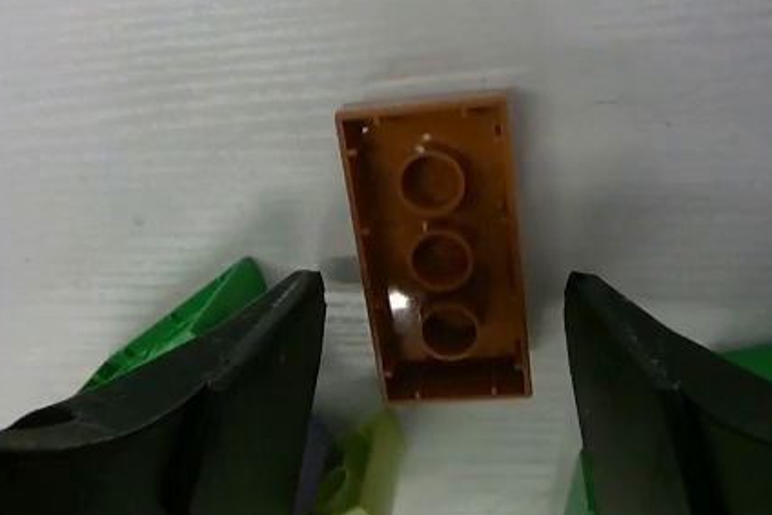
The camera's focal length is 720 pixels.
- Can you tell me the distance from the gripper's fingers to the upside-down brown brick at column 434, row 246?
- 1.2 cm.
